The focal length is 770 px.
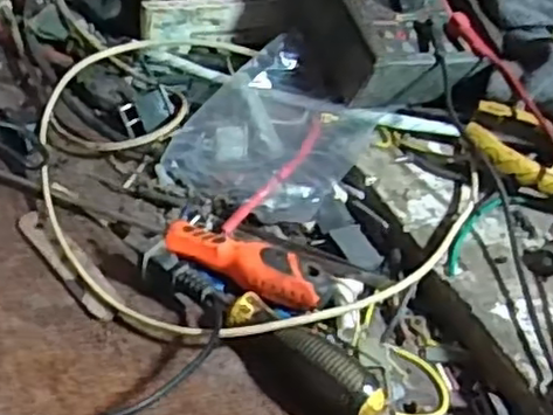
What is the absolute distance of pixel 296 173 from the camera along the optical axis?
1.526 ft

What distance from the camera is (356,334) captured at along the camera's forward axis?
1.296 ft

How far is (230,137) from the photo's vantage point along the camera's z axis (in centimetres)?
47.5

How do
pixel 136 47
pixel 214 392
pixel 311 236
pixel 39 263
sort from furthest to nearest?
1. pixel 136 47
2. pixel 311 236
3. pixel 39 263
4. pixel 214 392

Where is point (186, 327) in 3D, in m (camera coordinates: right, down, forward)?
(-0.046, 0.061, 0.388)

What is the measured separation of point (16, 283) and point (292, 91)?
22.4 cm

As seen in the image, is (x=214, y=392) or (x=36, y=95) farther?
(x=36, y=95)

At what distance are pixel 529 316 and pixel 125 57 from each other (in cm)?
32.1

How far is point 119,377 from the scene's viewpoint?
36.5 centimetres

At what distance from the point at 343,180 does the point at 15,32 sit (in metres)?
0.269

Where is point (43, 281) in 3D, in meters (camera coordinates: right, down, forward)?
(-0.124, 0.039, 0.402)

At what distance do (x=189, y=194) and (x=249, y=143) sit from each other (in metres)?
0.055

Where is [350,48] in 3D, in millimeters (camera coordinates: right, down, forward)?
(47, -103, 500)

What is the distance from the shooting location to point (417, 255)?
0.422m

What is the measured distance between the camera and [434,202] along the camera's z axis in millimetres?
458

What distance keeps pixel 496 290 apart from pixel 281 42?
8.91 inches

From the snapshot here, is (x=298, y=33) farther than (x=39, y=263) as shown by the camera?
Yes

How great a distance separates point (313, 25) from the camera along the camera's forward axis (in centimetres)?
53.3

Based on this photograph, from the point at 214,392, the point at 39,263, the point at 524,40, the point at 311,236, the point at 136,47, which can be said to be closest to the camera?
the point at 214,392

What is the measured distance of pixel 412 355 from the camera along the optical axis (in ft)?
1.321

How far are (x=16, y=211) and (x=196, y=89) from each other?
6.00 inches

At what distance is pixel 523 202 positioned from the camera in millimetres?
459

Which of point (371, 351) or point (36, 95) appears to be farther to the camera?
point (36, 95)
